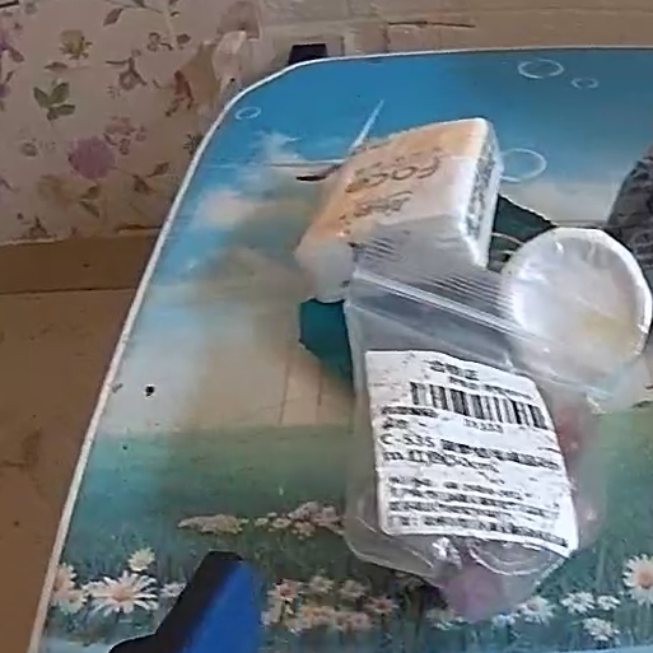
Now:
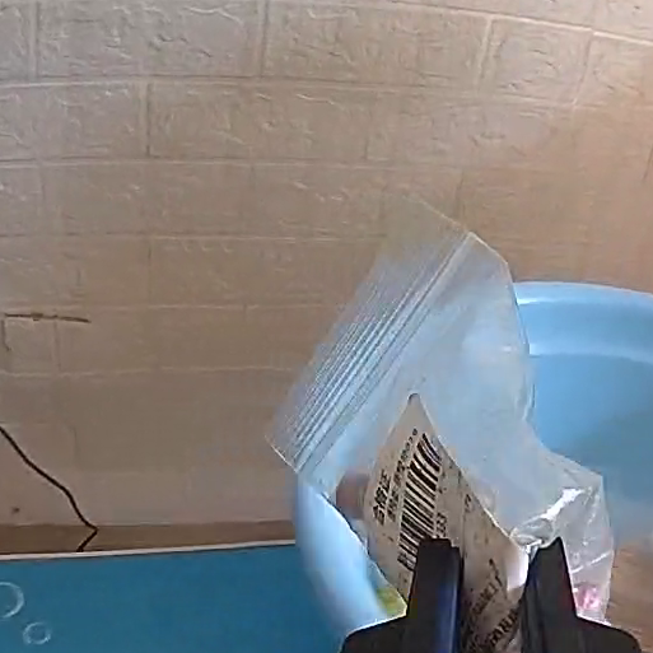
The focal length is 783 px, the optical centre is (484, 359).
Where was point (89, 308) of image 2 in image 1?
[473, 15]
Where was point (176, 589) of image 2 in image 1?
out of view
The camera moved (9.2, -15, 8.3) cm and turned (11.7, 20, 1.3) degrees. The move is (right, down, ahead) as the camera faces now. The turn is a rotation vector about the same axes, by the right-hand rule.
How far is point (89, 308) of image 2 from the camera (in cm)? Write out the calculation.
Match in image 1: (473, 15)
Lens distortion: too large to triangulate
Estimated depth ~ 69.1 cm
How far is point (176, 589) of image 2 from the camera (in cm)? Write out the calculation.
Match in image 1: out of view, so can't triangulate
Estimated depth ~ 27.5 cm
